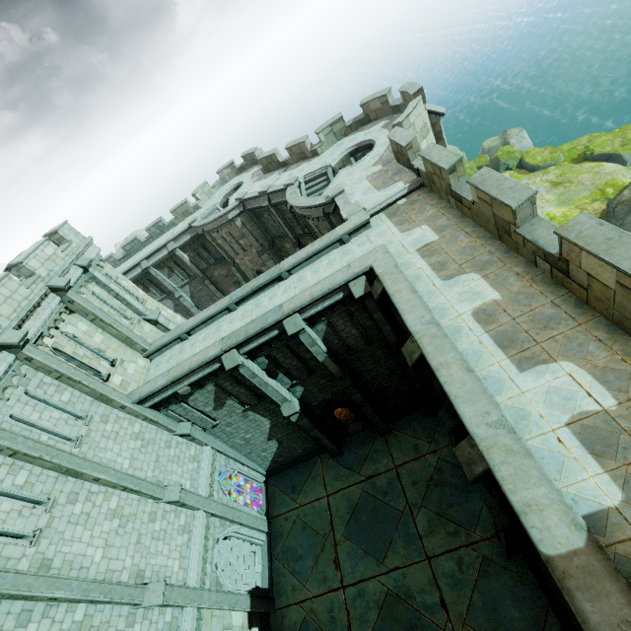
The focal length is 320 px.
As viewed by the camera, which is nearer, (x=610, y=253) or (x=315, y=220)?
(x=610, y=253)

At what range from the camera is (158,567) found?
1223cm

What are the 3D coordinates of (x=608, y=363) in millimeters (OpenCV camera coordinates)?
(6076, 990, 6535)

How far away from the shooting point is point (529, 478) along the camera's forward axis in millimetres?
5551

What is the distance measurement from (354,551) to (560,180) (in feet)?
90.0

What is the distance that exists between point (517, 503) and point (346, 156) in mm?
22117

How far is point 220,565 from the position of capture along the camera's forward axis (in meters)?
14.9

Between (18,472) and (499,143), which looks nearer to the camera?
(18,472)

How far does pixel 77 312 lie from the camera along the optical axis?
49.1 feet

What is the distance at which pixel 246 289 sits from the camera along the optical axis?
15.8m

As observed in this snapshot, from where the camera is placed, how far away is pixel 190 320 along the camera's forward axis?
16.8m

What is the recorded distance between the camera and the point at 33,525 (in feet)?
32.4

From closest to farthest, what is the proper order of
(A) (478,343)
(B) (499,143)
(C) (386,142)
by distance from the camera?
(A) (478,343) → (C) (386,142) → (B) (499,143)

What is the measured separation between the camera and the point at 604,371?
6.48 m

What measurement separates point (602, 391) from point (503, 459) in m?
2.52

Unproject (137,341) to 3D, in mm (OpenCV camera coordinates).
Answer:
(-9386, 1378, 16641)

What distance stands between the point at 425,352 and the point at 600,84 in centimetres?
6632

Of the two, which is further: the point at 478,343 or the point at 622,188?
the point at 622,188

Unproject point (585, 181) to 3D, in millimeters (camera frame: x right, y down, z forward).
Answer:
(18443, -9137, 21578)

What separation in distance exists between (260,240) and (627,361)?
27674 millimetres

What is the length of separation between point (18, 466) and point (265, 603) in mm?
12591

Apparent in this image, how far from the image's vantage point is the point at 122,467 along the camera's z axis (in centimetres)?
1314

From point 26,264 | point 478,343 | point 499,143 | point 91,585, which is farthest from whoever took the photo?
point 499,143
